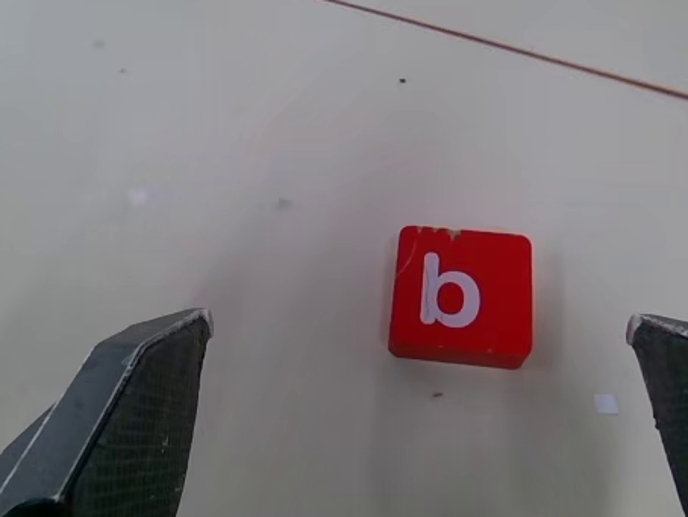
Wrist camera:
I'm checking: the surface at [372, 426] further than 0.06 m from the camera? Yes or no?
Yes

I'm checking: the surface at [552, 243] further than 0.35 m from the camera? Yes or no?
No

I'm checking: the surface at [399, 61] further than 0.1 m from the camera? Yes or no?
Yes

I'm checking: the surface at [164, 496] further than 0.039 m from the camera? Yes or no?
Yes

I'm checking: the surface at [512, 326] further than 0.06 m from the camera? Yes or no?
Yes

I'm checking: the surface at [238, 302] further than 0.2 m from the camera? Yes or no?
No

